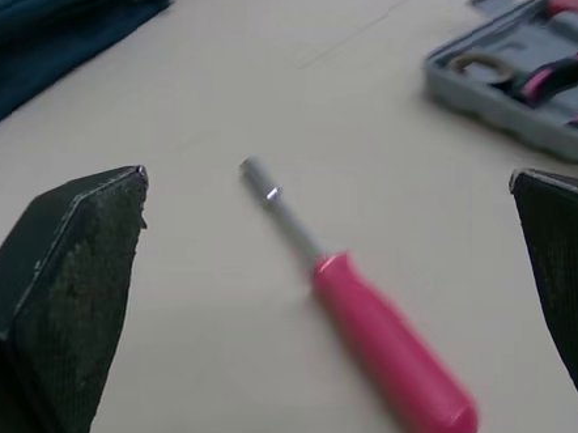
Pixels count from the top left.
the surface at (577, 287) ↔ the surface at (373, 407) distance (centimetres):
12
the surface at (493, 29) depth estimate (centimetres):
36
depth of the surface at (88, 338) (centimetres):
7
